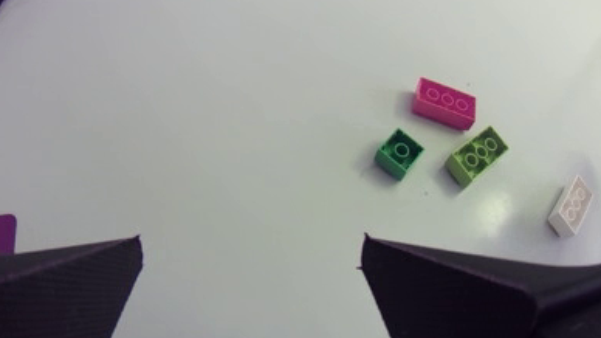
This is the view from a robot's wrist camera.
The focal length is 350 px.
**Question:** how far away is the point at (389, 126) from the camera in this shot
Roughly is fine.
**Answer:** 13 inches

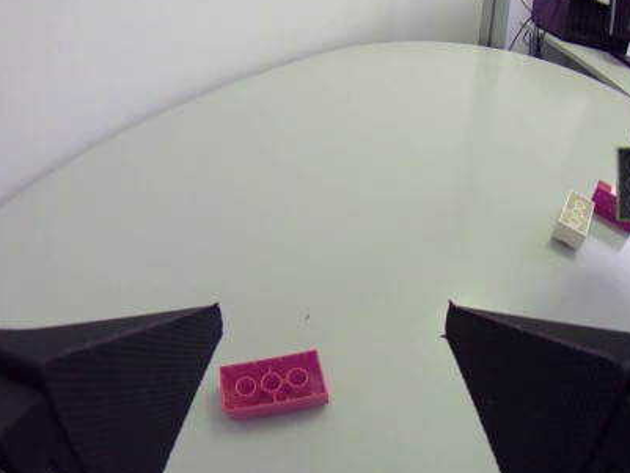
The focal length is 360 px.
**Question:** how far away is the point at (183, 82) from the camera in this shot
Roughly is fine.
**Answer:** 22 inches

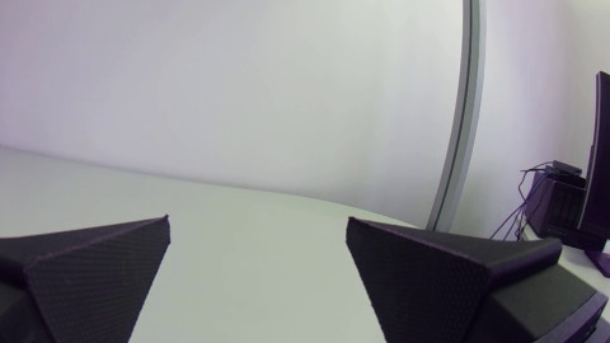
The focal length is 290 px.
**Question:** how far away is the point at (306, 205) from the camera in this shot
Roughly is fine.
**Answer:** 29 inches

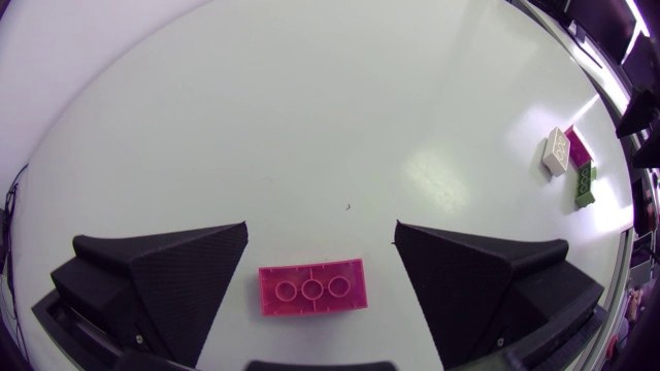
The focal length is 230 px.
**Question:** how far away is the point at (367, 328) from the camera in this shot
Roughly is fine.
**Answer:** 5 inches

